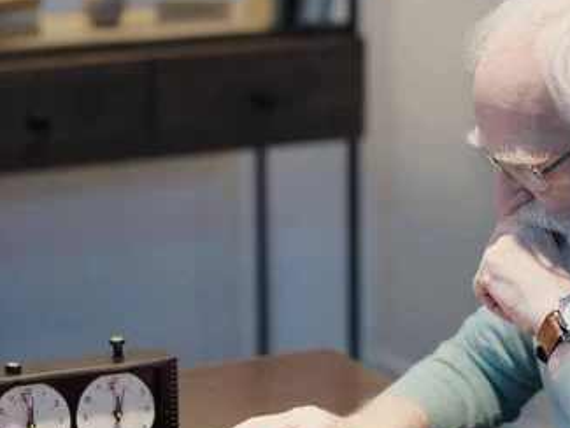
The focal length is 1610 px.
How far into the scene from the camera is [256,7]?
425 cm

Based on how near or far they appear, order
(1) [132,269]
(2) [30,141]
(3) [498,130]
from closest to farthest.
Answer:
(3) [498,130]
(2) [30,141]
(1) [132,269]

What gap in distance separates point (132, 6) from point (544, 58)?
2.60 metres

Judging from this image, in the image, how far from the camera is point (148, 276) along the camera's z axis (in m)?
4.61

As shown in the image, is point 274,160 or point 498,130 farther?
point 274,160

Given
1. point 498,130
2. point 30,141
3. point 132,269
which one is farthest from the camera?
point 132,269

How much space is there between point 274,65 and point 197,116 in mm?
249

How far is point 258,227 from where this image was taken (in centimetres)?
470

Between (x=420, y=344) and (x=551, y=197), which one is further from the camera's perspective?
(x=420, y=344)

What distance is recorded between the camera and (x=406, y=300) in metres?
4.67

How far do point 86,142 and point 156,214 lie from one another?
0.71 m

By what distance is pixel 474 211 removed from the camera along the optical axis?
4196 millimetres

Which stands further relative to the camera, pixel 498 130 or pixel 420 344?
pixel 420 344

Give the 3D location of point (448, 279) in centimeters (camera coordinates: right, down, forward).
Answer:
(45, 18, 441)

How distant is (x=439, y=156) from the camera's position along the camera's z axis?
4.38 meters

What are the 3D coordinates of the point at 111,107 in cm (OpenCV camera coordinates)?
(-42, -26, 394)

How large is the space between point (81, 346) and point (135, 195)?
1.48 ft

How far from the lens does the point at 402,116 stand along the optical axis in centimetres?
455

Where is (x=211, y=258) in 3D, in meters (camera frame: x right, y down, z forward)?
(-0.21, 0.13, 4.71)

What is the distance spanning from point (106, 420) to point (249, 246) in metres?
2.73

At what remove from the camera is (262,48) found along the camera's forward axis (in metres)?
4.12

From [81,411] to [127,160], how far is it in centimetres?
200

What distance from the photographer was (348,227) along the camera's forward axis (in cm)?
455
